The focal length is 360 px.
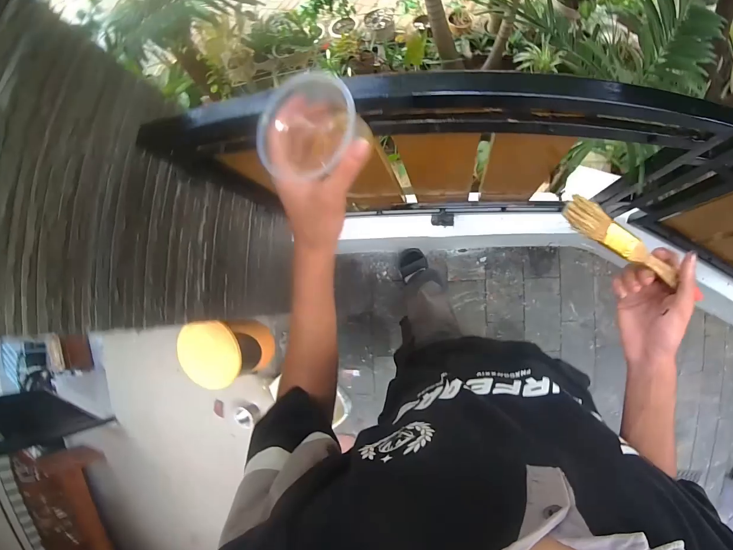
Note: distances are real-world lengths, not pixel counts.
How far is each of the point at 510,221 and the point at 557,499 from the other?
1.026m

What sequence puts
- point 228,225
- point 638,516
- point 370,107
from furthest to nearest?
point 228,225 → point 370,107 → point 638,516

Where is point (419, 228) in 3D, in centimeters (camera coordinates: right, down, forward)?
(16.7, -14.5, 113.0)

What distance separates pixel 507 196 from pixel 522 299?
0.546 meters

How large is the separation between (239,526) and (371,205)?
85.7cm

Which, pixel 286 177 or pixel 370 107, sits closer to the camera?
pixel 286 177

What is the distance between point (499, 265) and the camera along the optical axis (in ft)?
4.458

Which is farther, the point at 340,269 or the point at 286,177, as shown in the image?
the point at 340,269

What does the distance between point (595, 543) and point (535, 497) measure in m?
0.049

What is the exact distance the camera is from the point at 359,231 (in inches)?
46.49

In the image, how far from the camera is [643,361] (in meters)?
0.278

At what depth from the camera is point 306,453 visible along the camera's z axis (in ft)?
0.848

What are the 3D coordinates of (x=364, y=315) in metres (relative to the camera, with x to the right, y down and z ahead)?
(-0.010, 0.163, 1.482)

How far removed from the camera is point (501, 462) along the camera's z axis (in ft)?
0.652

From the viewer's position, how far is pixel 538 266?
1.311 m

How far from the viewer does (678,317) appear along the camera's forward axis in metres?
0.245

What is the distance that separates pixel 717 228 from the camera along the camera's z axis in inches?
25.02

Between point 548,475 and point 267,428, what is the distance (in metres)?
0.282

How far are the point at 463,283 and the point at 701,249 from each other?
0.898m

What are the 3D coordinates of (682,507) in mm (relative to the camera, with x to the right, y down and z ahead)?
(199, 168, 136)

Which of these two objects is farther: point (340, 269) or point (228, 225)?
point (340, 269)

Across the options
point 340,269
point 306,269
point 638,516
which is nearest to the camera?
point 638,516

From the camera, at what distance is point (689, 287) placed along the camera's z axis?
23.5 cm
